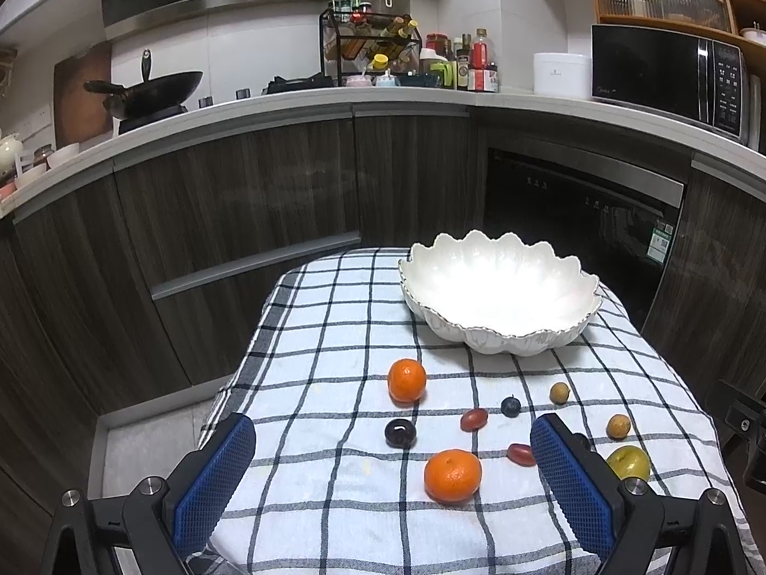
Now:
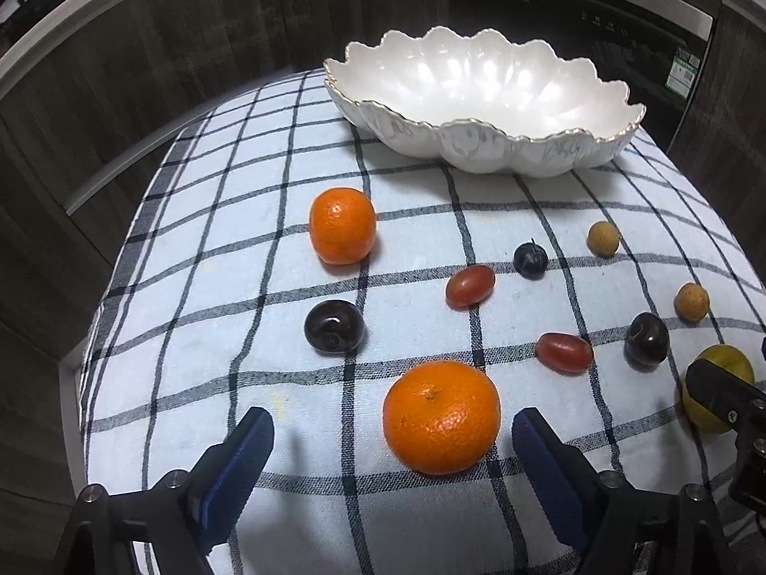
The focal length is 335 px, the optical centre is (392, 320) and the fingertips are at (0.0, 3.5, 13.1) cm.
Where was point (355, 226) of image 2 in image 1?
[416, 382]
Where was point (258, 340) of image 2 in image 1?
[353, 434]
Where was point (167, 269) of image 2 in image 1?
[285, 382]
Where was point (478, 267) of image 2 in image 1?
[479, 410]
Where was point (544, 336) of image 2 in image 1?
[512, 445]
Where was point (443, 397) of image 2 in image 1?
[455, 461]
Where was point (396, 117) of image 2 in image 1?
[442, 320]
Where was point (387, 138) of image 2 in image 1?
[434, 328]
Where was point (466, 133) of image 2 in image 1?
[479, 334]
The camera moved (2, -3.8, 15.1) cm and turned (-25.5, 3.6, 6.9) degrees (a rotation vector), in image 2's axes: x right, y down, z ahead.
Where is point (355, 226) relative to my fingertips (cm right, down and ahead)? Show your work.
In image 1: (416, 382)
Lens distortion: small
With the camera's turn undone = (416, 382) rotated by (25.5, -3.6, -6.9) degrees = (393, 228)
Parallax in x = 393 − 355 = 38 px
Pixels from centre = 393 − 392 = 1 px
Depth = (focal length × move right − pixels from centre × move ahead) / parallax = (335 × 2 − 1 × 15.1) / 38 = (670 − 15.1) / 38 = 654.9 / 38 = 17.2 cm
Right of the camera ≈ -2.0 cm
Down from the camera ≈ -5.0 cm
Offset = (right, down, depth) − fingertips = (-2.0, -5.0, 17.2) − (0.0, 3.5, 13.1) = (-2.0, -8.5, 4.1) cm
Between the fingers? no
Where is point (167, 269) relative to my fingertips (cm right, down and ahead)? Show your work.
In image 1: (285, 382)
Lens distortion: too large to triangulate
Depth ≈ 20.4 cm
Right of the camera ≈ -16.6 cm
Down from the camera ≈ -3.8 cm
Offset = (right, down, depth) − fingertips = (-16.6, -3.8, 20.4) − (0.0, 3.5, 13.1) = (-16.6, -7.3, 7.3) cm
Between the fingers? no
